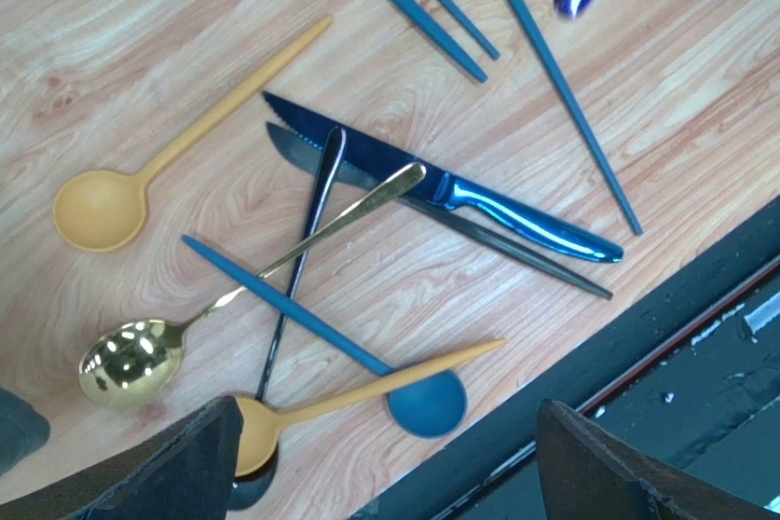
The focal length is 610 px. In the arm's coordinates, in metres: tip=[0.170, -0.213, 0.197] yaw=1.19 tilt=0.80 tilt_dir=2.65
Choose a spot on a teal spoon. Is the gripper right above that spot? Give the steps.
Teal spoon: pixel (425, 402)
Spot straight below the gripper: (353, 347)
Offset right in the picture ≈ 0.040 m
Offset up in the picture ≈ -0.030 m
Picture right, in the arm's axes = (cos(yaw), sin(yaw)) = (cos(1.19), sin(1.19)) = (0.372, 0.928)
Picture up, in the arm's axes = (-sin(yaw), cos(yaw)) = (-0.928, 0.372)
Move = offset right × picture right + offset up × picture up = 0.040 × (0.372, 0.928) + (-0.030) × (-0.928, 0.372) = (0.043, 0.026) m
Target = tip + move = (0.170, -0.213) + (0.043, 0.026) = (0.213, -0.187) m
Distance to move = √(0.043² + 0.026²) = 0.050 m
Lined up (within 0.02 m)? 0.050 ≥ 0.02, so no
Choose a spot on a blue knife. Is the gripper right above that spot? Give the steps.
Blue knife: pixel (472, 201)
Spot straight below the gripper: (353, 347)
Offset right in the picture ≈ 0.065 m
Offset up in the picture ≈ 0.080 m
Picture right, in the arm's axes = (cos(yaw), sin(yaw)) = (cos(1.19), sin(1.19)) = (0.372, 0.928)
Picture up, in the arm's axes = (-sin(yaw), cos(yaw)) = (-0.928, 0.372)
Move = offset right × picture right + offset up × picture up = 0.065 × (0.372, 0.928) + 0.080 × (-0.928, 0.372) = (-0.050, 0.090) m
Target = tip + move = (0.170, -0.213) + (-0.050, 0.090) = (0.120, -0.123) m
Distance to move = √((-0.050)² + 0.090²) = 0.103 m
Lined up (within 0.02 m)? 0.103 ≥ 0.02, so no
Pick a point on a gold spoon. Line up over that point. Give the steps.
Gold spoon: pixel (129, 363)
Spot straight below the gripper: (353, 347)
Offset right in the picture ≈ -0.113 m
Offset up in the picture ≈ -0.006 m
Picture right, in the arm's axes = (cos(yaw), sin(yaw)) = (cos(1.19), sin(1.19)) = (0.372, 0.928)
Picture up, in the arm's axes = (-sin(yaw), cos(yaw)) = (-0.928, 0.372)
Move = offset right × picture right + offset up × picture up = -0.113 × (0.372, 0.928) + (-0.006) × (-0.928, 0.372) = (-0.036, -0.107) m
Target = tip + move = (0.170, -0.213) + (-0.036, -0.107) = (0.134, -0.320) m
Distance to move = √((-0.036)² + (-0.107)²) = 0.113 m
Already lined up (within 0.02 m)? 0.113 ≥ 0.02, so no
